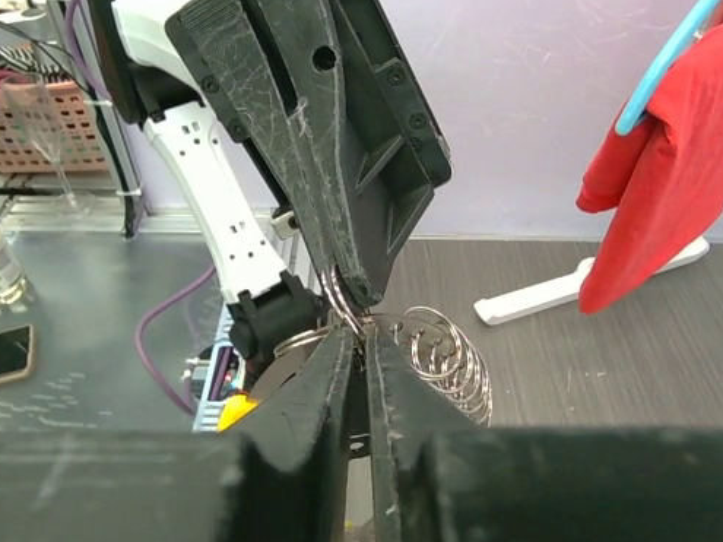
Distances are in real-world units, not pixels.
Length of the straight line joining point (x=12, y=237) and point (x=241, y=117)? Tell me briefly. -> It's about 82.1 centimeters.
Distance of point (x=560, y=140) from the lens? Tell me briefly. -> Somewhere near 80.5 centimeters.
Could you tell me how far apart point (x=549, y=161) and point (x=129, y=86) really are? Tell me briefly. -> Just about 57.5 centimeters.
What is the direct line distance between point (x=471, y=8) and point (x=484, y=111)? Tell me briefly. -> Close to 14.0 centimeters.
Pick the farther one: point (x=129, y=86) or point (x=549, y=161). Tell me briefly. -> Point (x=549, y=161) is farther.
